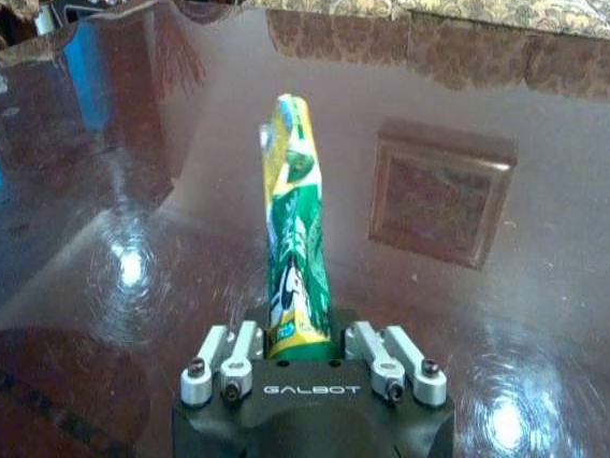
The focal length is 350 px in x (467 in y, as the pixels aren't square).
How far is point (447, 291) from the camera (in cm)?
25.7
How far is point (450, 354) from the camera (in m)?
0.224
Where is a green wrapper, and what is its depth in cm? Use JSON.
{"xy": [291, 254], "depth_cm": 21.0}
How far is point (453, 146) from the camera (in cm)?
39.7
